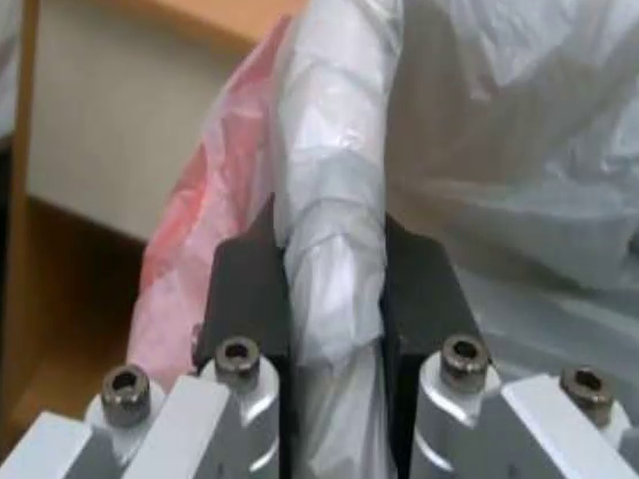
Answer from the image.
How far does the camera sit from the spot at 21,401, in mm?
581 mm
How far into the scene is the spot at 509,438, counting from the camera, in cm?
8.1 cm
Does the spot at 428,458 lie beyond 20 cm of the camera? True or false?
false
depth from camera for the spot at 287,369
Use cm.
9.5 cm
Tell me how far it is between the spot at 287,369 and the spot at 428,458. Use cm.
2.5 cm
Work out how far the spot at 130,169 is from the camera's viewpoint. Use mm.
455 mm
